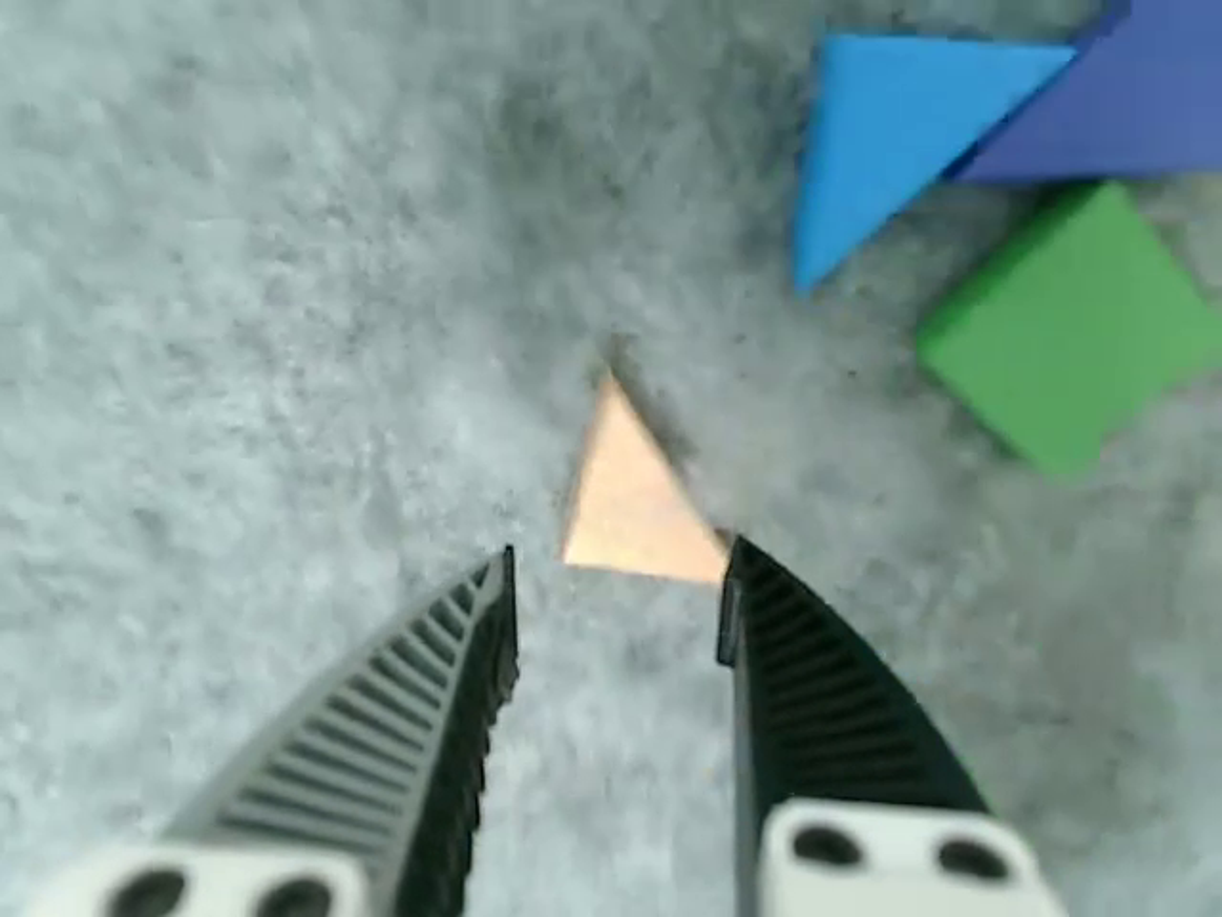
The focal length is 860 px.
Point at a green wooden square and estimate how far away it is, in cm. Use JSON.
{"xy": [1070, 325], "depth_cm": 13.1}
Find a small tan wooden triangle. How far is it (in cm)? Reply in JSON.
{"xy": [631, 507], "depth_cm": 14.7}
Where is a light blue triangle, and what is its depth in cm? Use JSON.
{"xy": [888, 136], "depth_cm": 11.8}
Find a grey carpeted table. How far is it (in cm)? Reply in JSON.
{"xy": [249, 289], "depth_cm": 12.8}
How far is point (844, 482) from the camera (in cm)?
15.1
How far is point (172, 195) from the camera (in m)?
0.120
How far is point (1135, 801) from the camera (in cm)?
19.7
